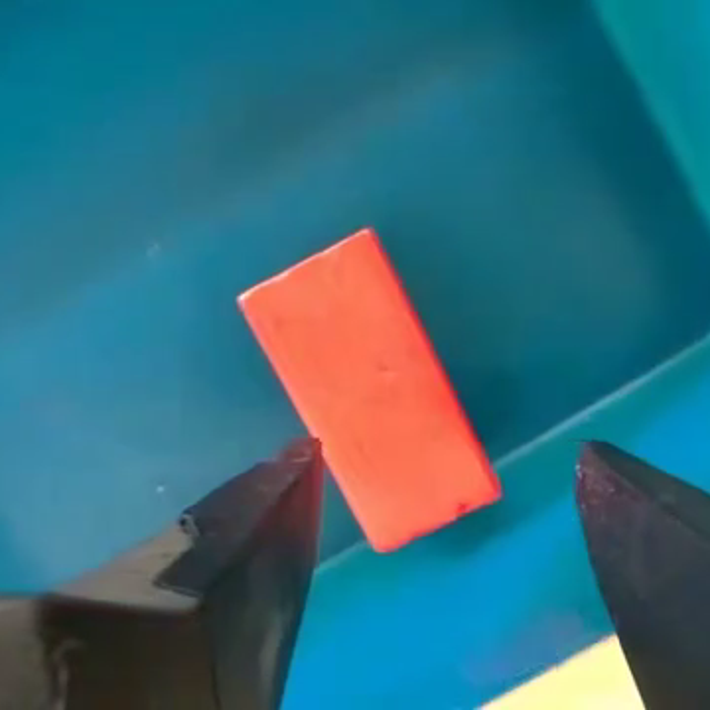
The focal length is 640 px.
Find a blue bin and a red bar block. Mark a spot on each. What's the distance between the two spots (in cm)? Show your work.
Blue bin: pixel (2, 296), depth ≈ 15.4 cm
Red bar block: pixel (367, 391), depth ≈ 12.6 cm
Gap across the image ≈ 9.3 cm
Depth gap = 15.4 − 12.6 = 2.8 cm
Distance = √(gap across the image² + depth gap²) = √(9.3² + 2.8²) = 9.7 cm
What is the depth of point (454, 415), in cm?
12.7
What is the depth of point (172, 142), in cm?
14.9
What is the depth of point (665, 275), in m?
0.154
